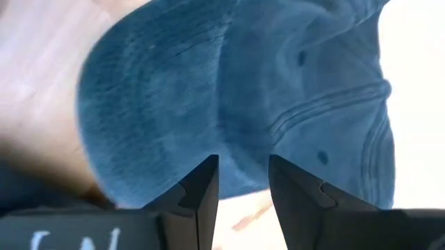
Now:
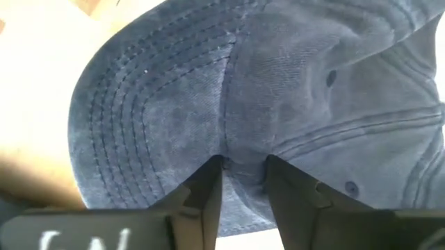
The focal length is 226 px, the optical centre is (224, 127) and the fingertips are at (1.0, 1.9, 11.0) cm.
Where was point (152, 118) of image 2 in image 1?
[156, 88]
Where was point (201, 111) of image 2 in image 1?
[200, 82]
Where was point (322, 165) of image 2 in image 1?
[301, 138]
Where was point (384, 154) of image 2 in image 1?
[344, 125]
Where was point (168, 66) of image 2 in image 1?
[172, 42]
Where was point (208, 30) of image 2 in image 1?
[207, 13]
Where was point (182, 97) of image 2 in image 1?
[183, 70]
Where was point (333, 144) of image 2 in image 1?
[308, 119]
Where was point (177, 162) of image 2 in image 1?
[178, 129]
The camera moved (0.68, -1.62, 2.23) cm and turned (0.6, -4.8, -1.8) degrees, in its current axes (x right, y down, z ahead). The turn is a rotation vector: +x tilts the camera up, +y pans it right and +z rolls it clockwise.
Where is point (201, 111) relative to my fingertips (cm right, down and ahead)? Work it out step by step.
Same point in image 1: (200, 82)
Lens distortion: small
With the camera's turn undone = (200, 82) rotated by (-0.6, 4.8, 1.8) degrees = (220, 84)
Parallax in y = 84 - 111 = -27 px
Pixels from centre = 84 - 127 = -43 px
Depth = (focal length * move down - pixels from centre * move ahead) / parallax = (226 * (-1.62) - (-43) * 2.23) / (-27) = (-366.12 - (-95.89)) / (-27) = -270.23 / (-27) = 10.0 cm
Right of the camera = (x - centre x) * depth / focal length = (201 - 224) * 10.0 / 226 = -1.0 cm
Down from the camera = (y - centre y) * depth / focal length = (111 - 127) * 10.0 / 226 = -0.7 cm
From the fingertips = (right, down, depth) - fingertips = (-1.0, -0.7, 10.0) - (1.0, 1.9, 11.0) = (-2.0, -2.6, -1.0) cm
If I closed now, would that point be between the fingertips? no
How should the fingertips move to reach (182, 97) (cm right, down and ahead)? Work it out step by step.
Same point in image 1: (183, 70)
Lens distortion: small
With the camera's turn undone = (183, 70) rotated by (-0.6, 4.8, 1.8) degrees = (204, 72)
Parallax in y = 72 - 97 = -25 px
Pixels from centre = 72 - 127 = -55 px
Depth = (focal length * move down - pixels from centre * move ahead) / parallax = (226 * (-1.62) - (-55) * 2.23) / (-25) = (-366.12 - (-122.65)) / (-25) = -243.47 / (-25) = 9.7 cm
Right of the camera = (x - centre x) * depth / focal length = (182 - 224) * 9.7 / 226 = -1.8 cm
Down from the camera = (y - centre y) * depth / focal length = (97 - 127) * 9.7 / 226 = -1.3 cm
From the fingertips = (right, down, depth) - fingertips = (-1.8, -1.3, 9.7) - (1.0, 1.9, 11.0) = (-2.8, -3.2, -1.3) cm
If I closed now, would that point be between the fingertips? no
